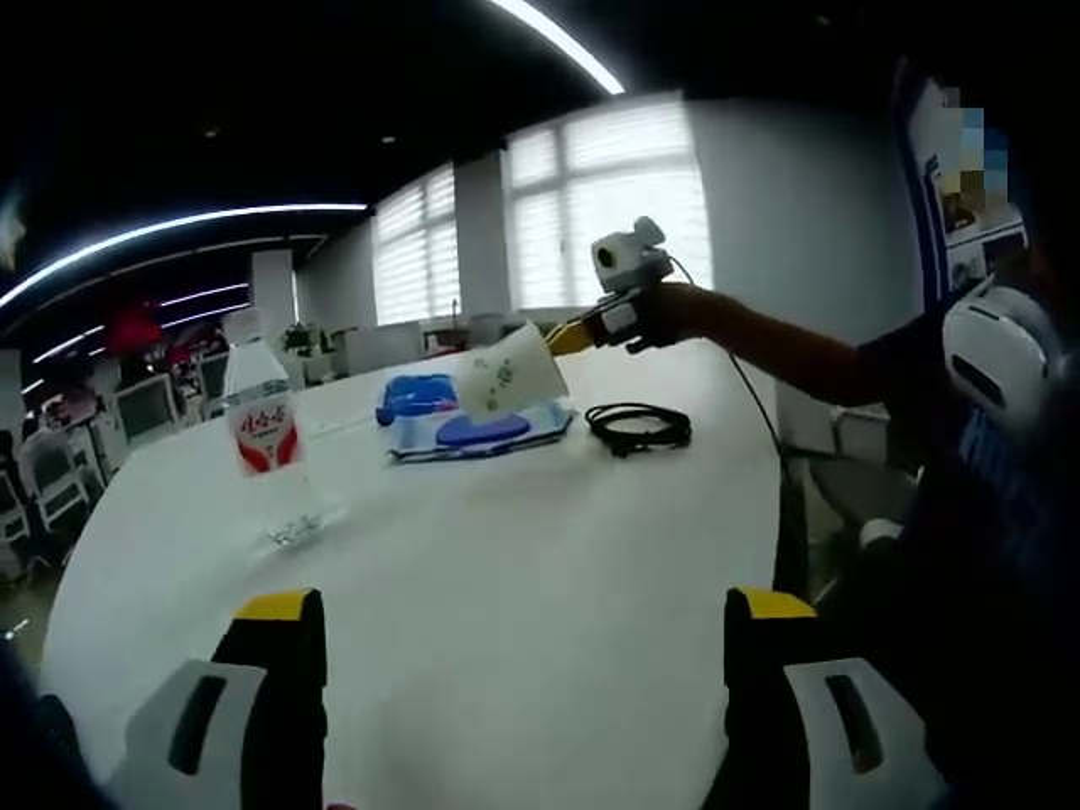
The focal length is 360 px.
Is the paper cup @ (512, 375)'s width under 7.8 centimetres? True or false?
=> true
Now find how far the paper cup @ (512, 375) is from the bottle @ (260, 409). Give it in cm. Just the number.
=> 18.8
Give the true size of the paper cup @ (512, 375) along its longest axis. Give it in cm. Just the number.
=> 8.1
